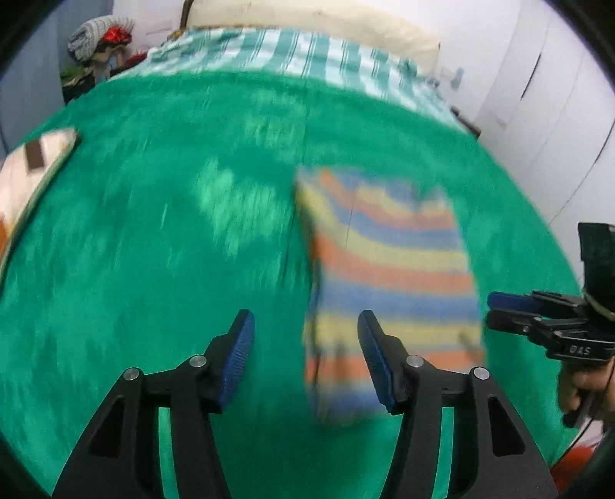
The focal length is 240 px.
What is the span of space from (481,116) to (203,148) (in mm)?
2235

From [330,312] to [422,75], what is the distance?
5.471 feet

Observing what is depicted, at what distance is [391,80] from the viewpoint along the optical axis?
988 millimetres

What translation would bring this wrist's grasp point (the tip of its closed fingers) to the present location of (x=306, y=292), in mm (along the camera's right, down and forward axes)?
(2, -5, 59)

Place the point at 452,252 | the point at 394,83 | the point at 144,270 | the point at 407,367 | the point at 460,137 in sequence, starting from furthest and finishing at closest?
1. the point at 394,83
2. the point at 460,137
3. the point at 452,252
4. the point at 144,270
5. the point at 407,367

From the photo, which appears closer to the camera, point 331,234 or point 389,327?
point 389,327

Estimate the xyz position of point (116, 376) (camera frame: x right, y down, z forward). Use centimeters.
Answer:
(-13.3, 8.7, 11.2)

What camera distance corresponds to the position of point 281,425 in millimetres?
125

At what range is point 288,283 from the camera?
19.1 cm

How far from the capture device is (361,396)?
0.476 ft

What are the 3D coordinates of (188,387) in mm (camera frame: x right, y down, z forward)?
(-37, 42, 61)

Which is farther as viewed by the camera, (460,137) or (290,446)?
(460,137)

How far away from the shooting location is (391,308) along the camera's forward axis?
0.624 ft

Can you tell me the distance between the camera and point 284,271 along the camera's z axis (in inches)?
7.71

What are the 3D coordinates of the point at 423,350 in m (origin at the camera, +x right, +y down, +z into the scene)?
(0.101, 0.082, 0.173)

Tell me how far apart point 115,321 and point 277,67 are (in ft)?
3.403

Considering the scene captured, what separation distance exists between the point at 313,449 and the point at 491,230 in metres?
0.415

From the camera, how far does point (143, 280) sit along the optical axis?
0.161 meters

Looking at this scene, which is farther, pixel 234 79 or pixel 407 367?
pixel 234 79

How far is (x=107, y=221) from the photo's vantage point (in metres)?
0.184

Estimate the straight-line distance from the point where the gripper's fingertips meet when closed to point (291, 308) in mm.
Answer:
49

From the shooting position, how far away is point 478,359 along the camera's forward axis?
176mm

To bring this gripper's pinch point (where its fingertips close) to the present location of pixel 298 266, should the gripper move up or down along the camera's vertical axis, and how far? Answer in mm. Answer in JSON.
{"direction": "up", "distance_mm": 25}

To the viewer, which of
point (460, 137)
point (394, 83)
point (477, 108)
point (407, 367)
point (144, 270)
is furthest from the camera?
point (477, 108)

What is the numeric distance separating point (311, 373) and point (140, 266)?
0.534 ft

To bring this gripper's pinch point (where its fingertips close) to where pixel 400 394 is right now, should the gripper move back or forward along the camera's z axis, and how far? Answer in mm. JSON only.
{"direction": "back", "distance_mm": 66}

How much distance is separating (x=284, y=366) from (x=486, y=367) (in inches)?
8.09
